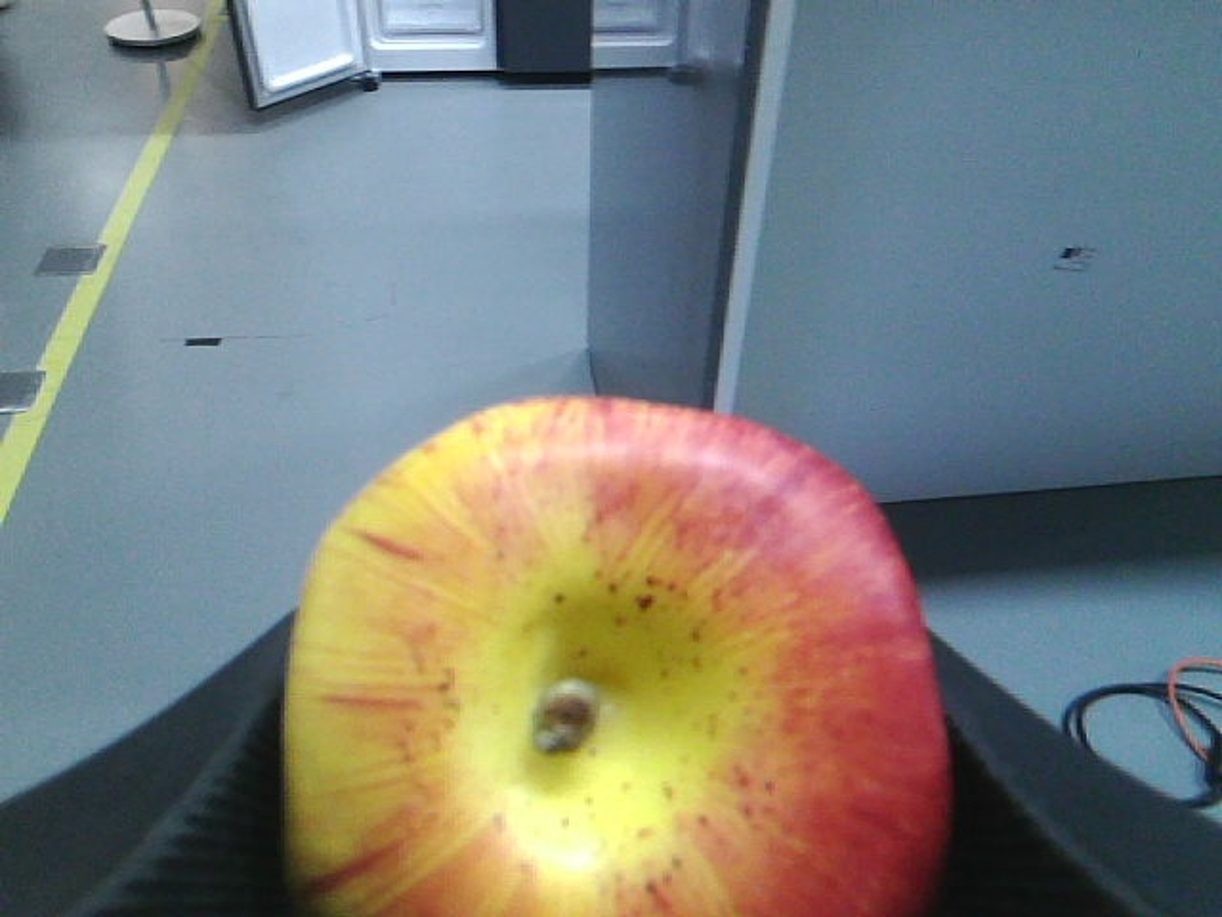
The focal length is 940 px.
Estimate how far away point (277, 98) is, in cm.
255.2
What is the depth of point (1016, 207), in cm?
123.9
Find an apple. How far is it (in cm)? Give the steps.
Position in the image: (613, 660)
Opposite edges: (291, 657), (930, 657)
Size in pixels = 930 - 291 = 639 px
True size ~ 6.1 cm
Depth = focal length * true size / size in pixels = 940 * 6.1 / 639 = 9.0 cm
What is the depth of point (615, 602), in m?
0.090
